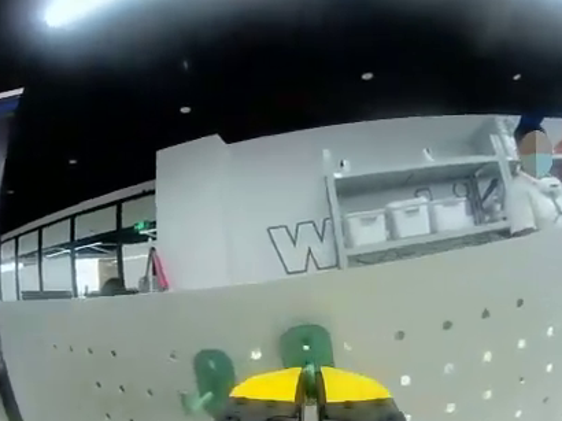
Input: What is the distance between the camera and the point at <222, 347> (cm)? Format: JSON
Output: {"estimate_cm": 14.2}
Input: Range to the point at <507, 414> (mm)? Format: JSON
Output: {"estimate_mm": 102}
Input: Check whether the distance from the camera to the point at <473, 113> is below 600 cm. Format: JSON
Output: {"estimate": true}
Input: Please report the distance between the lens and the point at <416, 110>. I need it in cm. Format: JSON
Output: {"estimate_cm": 273.5}
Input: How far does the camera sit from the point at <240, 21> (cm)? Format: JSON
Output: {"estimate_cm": 172.9}
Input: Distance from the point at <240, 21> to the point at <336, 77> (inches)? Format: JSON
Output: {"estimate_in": 39.3}
